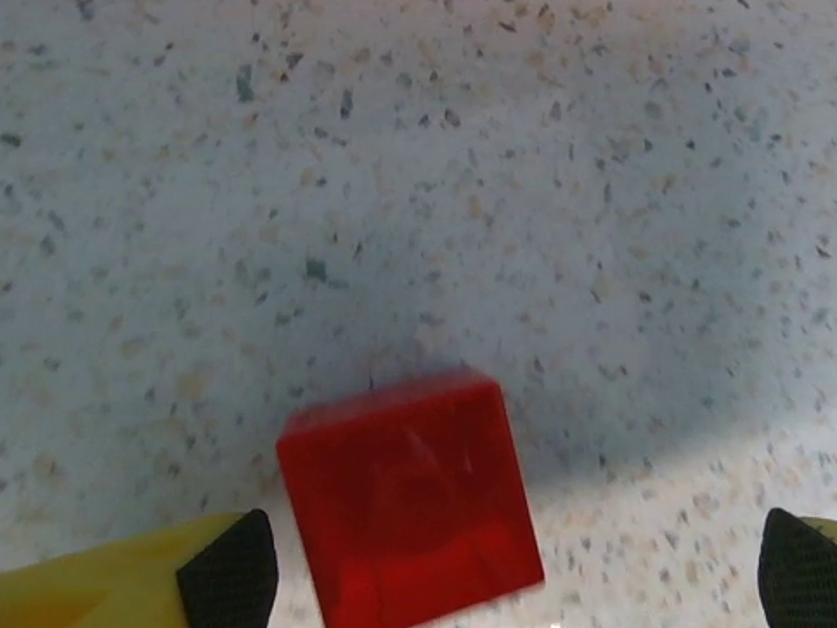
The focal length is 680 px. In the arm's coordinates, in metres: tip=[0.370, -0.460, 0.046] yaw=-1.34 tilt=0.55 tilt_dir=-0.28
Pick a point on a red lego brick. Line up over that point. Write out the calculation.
Red lego brick: at (402, 476)
Where the gripper would land: (509, 539)
Error right in the image ≈ -0.015 m
Error up in the image ≈ 0.010 m
Image right, in the arm's axes = (cos(yaw), sin(yaw)) = (cos(-1.34), sin(-1.34)) = (0.229, -0.973)
Image up, in the arm's axes = (-sin(yaw), cos(yaw)) = (0.973, 0.229)
Move = error right × image right + error up × image up = -0.015 × (0.229, -0.973) + 0.010 × (0.973, 0.229) = (0.006, 0.017) m
Target = tip + move = (0.370, -0.460) + (0.006, 0.017) = (0.376, -0.443) m
Distance to move = √(0.006² + 0.017²) = 0.018 m
Lined up before moving (within 0.02 m)? 0.018 < 0.02, so yes
